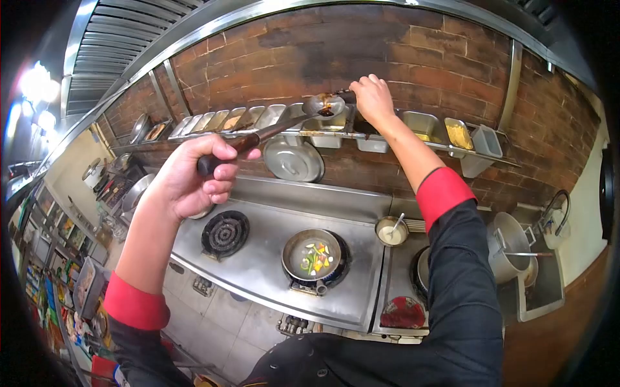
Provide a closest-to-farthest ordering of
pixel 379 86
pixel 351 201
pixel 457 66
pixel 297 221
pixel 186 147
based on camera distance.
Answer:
pixel 186 147 < pixel 379 86 < pixel 457 66 < pixel 351 201 < pixel 297 221

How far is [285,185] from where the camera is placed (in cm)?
112.7

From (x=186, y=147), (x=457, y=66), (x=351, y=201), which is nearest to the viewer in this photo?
(x=186, y=147)

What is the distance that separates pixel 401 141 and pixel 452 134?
428mm

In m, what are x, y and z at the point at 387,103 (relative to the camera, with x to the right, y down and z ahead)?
(0.164, -0.200, 0.383)

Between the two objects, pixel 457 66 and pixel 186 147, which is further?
pixel 457 66

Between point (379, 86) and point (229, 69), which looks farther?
point (229, 69)

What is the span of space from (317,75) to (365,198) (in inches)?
24.83

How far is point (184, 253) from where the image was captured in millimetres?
1021

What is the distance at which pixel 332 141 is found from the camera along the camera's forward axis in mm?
670

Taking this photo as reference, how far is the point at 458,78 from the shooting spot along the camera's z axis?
47.9 cm

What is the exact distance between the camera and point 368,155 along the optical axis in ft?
2.89

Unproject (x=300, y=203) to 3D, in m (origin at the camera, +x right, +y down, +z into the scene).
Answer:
(-0.071, 0.056, 1.170)

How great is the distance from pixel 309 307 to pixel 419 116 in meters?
0.90

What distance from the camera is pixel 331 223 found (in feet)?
3.67

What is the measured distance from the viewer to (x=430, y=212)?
11.95 inches

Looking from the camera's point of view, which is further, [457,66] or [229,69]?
[229,69]

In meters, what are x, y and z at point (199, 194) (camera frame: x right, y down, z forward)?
(-0.139, 0.001, 0.218)

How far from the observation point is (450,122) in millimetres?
572

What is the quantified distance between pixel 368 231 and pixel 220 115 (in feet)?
3.17

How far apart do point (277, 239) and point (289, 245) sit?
13.0 cm

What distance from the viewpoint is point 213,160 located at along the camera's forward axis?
203 millimetres

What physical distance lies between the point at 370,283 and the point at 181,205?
862mm
